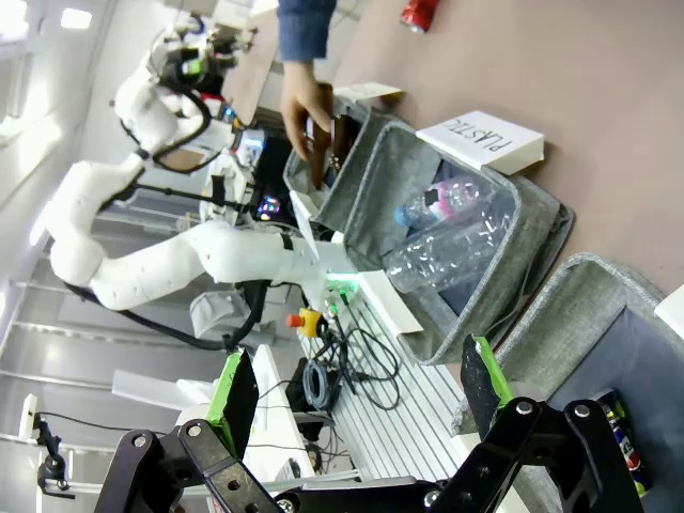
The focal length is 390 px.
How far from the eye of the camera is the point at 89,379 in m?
2.68

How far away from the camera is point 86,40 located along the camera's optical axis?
3.12 metres

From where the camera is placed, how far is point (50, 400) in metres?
2.31

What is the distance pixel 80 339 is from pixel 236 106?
250.4cm

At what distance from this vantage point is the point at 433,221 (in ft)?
1.65

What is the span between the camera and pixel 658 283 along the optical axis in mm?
280

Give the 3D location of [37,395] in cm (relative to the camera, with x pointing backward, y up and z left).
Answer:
(-225.1, -102.2, 236.7)

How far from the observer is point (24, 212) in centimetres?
279.2

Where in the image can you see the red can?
[419, 14]

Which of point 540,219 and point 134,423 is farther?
point 134,423

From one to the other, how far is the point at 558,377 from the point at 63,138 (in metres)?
4.76

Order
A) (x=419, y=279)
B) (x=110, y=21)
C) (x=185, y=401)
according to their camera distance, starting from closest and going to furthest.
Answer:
1. (x=419, y=279)
2. (x=185, y=401)
3. (x=110, y=21)

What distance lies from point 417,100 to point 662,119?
1.408ft

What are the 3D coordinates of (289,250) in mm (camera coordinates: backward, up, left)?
(-898, 32, 123)

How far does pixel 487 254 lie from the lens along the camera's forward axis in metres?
0.41

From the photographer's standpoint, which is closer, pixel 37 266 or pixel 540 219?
pixel 540 219

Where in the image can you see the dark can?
[625, 440]

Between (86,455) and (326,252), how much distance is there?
266.1 cm

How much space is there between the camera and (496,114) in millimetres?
482
